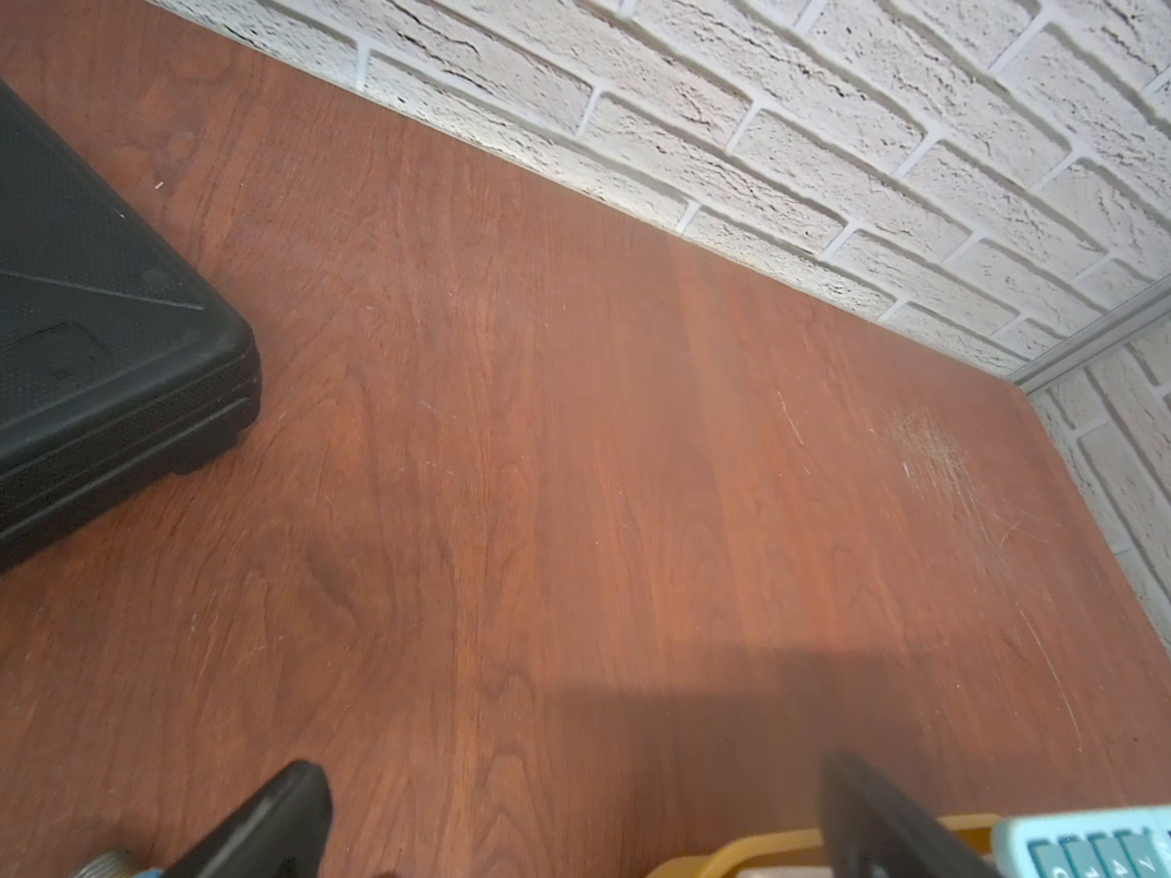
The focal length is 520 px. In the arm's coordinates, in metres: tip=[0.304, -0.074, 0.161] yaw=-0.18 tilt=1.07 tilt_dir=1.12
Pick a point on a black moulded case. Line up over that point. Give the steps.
Black moulded case: pixel (7, 321)
Going straight down, the gripper lands at: (415, 795)
Gap right in the image ≈ -0.166 m
Gap up in the image ≈ 0.128 m
Image right, in the arm's axes = (cos(yaw), sin(yaw)) = (cos(-0.18), sin(-0.18)) = (0.984, -0.179)
Image up, in the arm's axes = (-sin(yaw), cos(yaw)) = (0.179, 0.984)
Move = gap right × image right + gap up × image up = -0.166 × (0.984, -0.179) + 0.128 × (0.179, 0.984) = (-0.140, 0.156) m
Target = tip + move = (0.304, -0.074) + (-0.140, 0.156) = (0.164, 0.082) m
Distance to move = √((-0.140)² + 0.156²) = 0.210 m
Lined up to begin with (within 0.02 m)? 0.210 ≥ 0.02, so no
